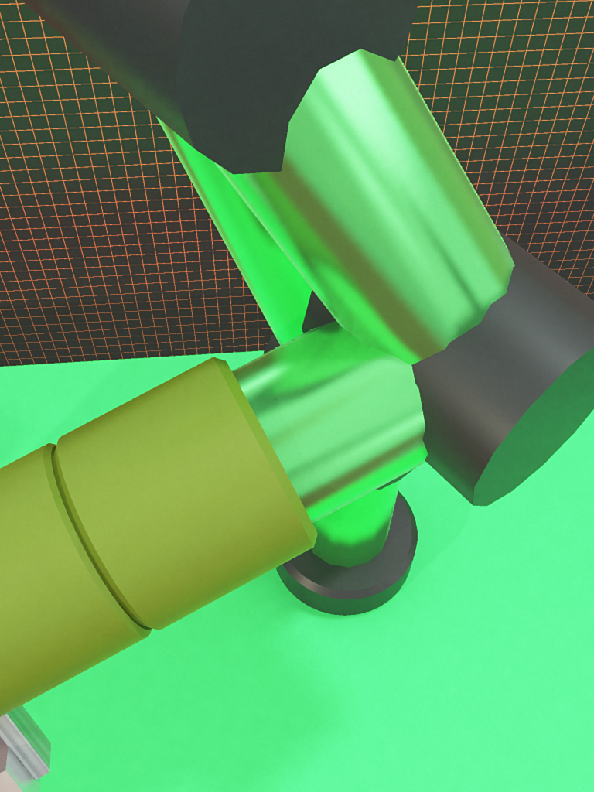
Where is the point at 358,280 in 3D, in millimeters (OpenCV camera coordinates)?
(17, -31, 239)

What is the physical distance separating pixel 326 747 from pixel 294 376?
13.32 inches

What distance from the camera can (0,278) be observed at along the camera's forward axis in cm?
81.6

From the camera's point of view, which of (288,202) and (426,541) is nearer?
(288,202)

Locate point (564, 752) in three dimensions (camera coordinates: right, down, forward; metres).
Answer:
(0.158, 0.210, 0.525)

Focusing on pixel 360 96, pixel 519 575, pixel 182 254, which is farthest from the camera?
pixel 182 254

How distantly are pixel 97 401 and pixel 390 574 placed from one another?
0.845ft

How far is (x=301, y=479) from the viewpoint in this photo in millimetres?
259

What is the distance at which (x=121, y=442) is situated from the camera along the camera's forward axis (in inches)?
10.06

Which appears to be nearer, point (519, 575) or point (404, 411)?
point (404, 411)

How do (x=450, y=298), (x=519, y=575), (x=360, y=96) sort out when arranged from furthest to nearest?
1. (x=519, y=575)
2. (x=450, y=298)
3. (x=360, y=96)

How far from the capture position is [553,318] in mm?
249

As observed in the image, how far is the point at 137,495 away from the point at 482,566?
39.2cm

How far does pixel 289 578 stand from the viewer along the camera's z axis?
559 mm

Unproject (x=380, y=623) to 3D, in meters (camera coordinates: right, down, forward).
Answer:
(0.053, 0.145, 0.568)

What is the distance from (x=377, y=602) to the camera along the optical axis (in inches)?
22.05

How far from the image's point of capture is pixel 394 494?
19.61 inches

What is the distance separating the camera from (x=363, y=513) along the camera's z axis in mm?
494

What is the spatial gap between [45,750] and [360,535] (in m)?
0.25

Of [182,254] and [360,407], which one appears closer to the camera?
[360,407]

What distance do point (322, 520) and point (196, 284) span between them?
393 millimetres

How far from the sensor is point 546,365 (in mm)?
242

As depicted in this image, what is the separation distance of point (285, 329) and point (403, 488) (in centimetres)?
31.4
